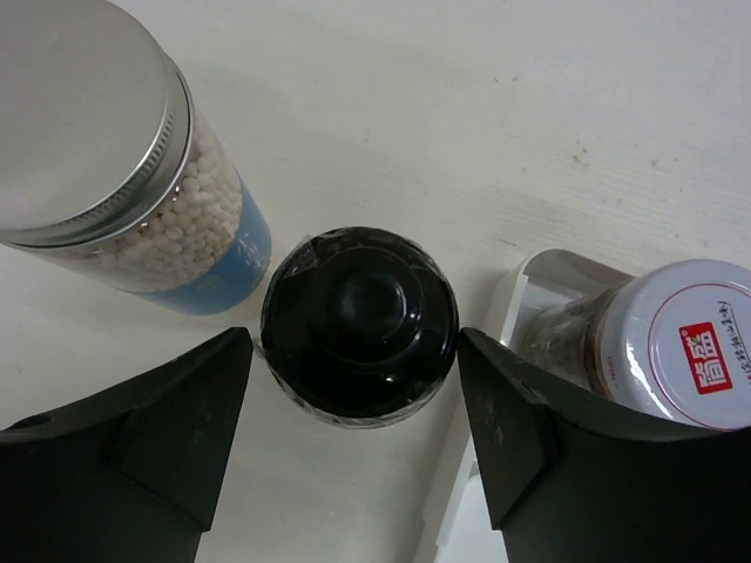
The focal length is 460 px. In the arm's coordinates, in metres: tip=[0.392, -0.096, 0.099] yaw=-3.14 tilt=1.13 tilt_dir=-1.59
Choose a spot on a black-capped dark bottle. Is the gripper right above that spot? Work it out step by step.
Black-capped dark bottle: pixel (360, 319)
Going straight down, the gripper lands at: (352, 339)
Error right in the picture ≈ 0.001 m
Error up in the picture ≈ 0.000 m
Picture right, in the arm's axes = (cos(yaw), sin(yaw)) = (cos(-3.14), sin(-3.14)) = (-1.000, -0.002)
Picture up, in the arm's axes = (-sin(yaw), cos(yaw)) = (0.002, -1.000)
Move = error right × picture right + error up × picture up = 0.001 × (-1.000, -0.002) + 0.000 × (0.002, -1.000) = (-0.001, 0.000) m
Goal = tip + move = (0.392, -0.096) + (-0.001, 0.000) = (0.391, -0.096) m
Length of the move = √((-0.001)² + 0.000²) = 0.001 m
Lined up (within 0.02 m)? 0.001 < 0.02, so yes
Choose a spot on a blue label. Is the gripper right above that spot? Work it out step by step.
Blue label: pixel (223, 287)
Going straight down, the gripper lands at: (352, 339)
Error right in the picture ≈ -0.048 m
Error up in the picture ≈ 0.021 m
Picture right, in the arm's axes = (cos(yaw), sin(yaw)) = (cos(-3.14), sin(-3.14)) = (-1.000, -0.002)
Picture up, in the arm's axes = (-sin(yaw), cos(yaw)) = (0.002, -1.000)
Move = error right × picture right + error up × picture up = -0.048 × (-1.000, -0.002) + 0.021 × (0.002, -1.000) = (0.048, -0.021) m
Goal = tip + move = (0.392, -0.096) + (0.048, -0.021) = (0.440, -0.117) m
Length of the move = √(0.048² + (-0.021)²) = 0.052 m
Lined up (within 0.02 m)? 0.052 ≥ 0.02, so no
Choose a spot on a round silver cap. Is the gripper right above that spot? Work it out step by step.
Round silver cap: pixel (95, 104)
Going straight down, the gripper lands at: (352, 339)
Error right in the picture ≈ -0.056 m
Error up in the picture ≈ 0.042 m
Picture right, in the arm's axes = (cos(yaw), sin(yaw)) = (cos(-3.14), sin(-3.14)) = (-1.000, -0.002)
Picture up, in the arm's axes = (-sin(yaw), cos(yaw)) = (0.002, -1.000)
Move = error right × picture right + error up × picture up = -0.056 × (-1.000, -0.002) + 0.042 × (0.002, -1.000) = (0.056, -0.042) m
Goal = tip + move = (0.392, -0.096) + (0.056, -0.042) = (0.448, -0.138) m
Length of the move = √(0.056² + (-0.042)²) = 0.070 m
Lined up (within 0.02 m)? 0.070 ≥ 0.02, so no
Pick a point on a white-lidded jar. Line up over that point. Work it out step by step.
White-lidded jar: pixel (123, 192)
Going straight down, the gripper lands at: (352, 339)
Error right in the picture ≈ -0.050 m
Error up in the picture ≈ 0.023 m
Picture right, in the arm's axes = (cos(yaw), sin(yaw)) = (cos(-3.14), sin(-3.14)) = (-1.000, -0.002)
Picture up, in the arm's axes = (-sin(yaw), cos(yaw)) = (0.002, -1.000)
Move = error right × picture right + error up × picture up = -0.050 × (-1.000, -0.002) + 0.023 × (0.002, -1.000) = (0.050, -0.023) m
Goal = tip + move = (0.392, -0.096) + (0.050, -0.023) = (0.442, -0.119) m
Length of the move = √(0.050² + (-0.023)²) = 0.055 m
Lined up before moving (within 0.02 m)? 0.055 ≥ 0.02, so no
